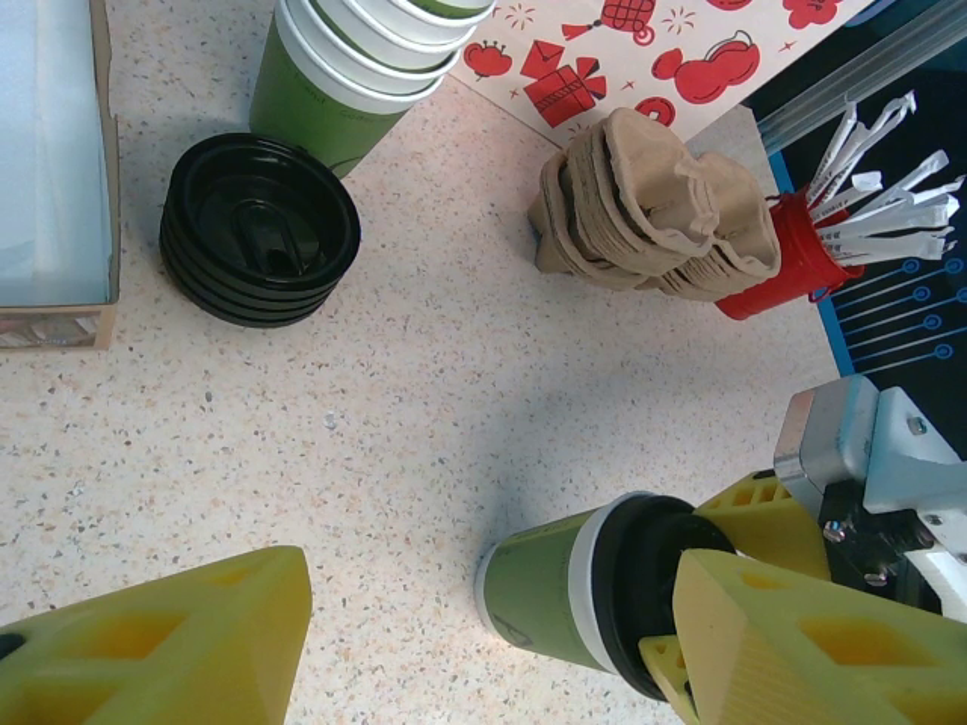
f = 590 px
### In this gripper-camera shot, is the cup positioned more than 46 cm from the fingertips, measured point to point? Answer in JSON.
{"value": false}

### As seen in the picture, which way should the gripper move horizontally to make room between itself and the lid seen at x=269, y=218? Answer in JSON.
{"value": "right"}

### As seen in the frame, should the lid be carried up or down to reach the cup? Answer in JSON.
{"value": "up"}

